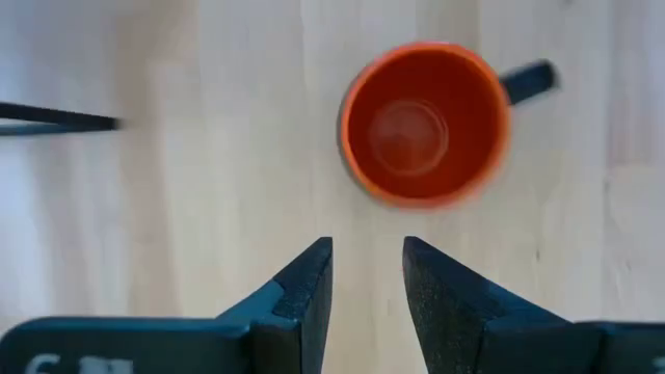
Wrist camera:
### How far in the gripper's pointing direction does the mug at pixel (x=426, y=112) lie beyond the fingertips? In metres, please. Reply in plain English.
The axial distance from the jaws to the mug at pixel (x=426, y=112) is 0.179 metres.

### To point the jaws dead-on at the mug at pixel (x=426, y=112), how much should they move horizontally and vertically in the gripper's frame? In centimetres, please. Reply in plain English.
In the gripper's own frame, pointing the fingers straight at the mug at pixel (x=426, y=112) calls for a shift of 6.3 centimetres right and 2.2 centimetres up.

